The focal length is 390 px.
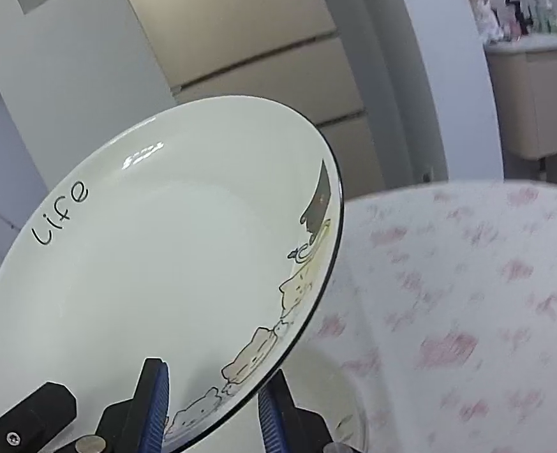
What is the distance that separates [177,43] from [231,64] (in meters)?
0.17

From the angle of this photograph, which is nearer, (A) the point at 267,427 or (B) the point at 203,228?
(A) the point at 267,427

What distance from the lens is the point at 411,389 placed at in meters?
0.25

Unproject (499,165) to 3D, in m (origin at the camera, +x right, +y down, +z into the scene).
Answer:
(0.811, -0.239, 1.259)

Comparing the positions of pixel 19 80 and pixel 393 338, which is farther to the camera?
pixel 19 80

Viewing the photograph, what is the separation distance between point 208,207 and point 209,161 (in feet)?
0.09

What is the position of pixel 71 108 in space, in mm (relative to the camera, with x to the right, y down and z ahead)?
(-922, -575, 1570)

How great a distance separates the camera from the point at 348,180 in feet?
3.96

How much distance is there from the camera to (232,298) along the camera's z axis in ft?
0.50

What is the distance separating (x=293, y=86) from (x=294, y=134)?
100.0 centimetres

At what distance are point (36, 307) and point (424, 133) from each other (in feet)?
4.75

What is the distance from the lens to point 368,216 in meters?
0.51

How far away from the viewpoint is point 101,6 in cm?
138.0

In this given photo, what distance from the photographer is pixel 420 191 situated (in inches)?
20.74

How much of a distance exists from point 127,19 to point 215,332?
5.527 feet

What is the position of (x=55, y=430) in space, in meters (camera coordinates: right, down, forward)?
(-0.084, 0.078, 0.118)

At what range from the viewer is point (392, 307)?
336 millimetres

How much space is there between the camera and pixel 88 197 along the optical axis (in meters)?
0.22

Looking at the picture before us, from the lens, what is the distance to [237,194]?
18.3 cm

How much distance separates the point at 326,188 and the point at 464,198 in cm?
40.6

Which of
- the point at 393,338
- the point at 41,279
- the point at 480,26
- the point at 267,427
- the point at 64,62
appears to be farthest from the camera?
the point at 64,62

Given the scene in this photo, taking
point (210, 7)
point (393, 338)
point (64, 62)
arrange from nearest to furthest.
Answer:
point (393, 338) → point (210, 7) → point (64, 62)

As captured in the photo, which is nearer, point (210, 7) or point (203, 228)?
point (203, 228)
